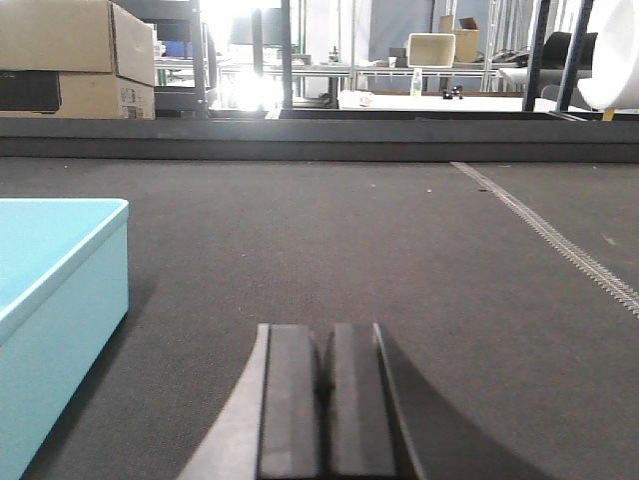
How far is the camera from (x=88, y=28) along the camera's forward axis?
917 millimetres

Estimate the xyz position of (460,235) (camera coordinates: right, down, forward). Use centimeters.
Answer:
(17.7, 1.3, 61.3)

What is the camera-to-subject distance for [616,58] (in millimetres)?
1257

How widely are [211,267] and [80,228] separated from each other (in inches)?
5.61

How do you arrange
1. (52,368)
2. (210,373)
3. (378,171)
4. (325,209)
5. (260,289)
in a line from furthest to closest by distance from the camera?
(378,171), (325,209), (260,289), (210,373), (52,368)

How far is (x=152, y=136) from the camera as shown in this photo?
96.1cm

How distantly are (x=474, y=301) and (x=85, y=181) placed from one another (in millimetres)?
663

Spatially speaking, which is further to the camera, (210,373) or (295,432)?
(210,373)

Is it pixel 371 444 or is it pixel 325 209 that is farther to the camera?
pixel 325 209

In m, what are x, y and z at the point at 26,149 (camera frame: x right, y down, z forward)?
(-0.566, -0.147, 0.967)

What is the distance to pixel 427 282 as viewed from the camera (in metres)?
0.497

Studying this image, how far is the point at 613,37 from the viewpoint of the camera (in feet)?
4.147

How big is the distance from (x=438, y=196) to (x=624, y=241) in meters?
0.249

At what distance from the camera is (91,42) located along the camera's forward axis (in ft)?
3.036

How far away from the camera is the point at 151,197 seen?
0.754 m

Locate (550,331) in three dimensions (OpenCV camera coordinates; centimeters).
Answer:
(19.6, 8.9, 41.7)

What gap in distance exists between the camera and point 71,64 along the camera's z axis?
937 millimetres

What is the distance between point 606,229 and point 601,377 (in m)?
0.346

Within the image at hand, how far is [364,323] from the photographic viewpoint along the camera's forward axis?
0.425m

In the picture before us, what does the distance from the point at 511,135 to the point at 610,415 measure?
72.7cm

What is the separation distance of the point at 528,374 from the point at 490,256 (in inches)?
8.30

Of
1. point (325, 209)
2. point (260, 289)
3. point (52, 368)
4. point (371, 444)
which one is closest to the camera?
point (371, 444)
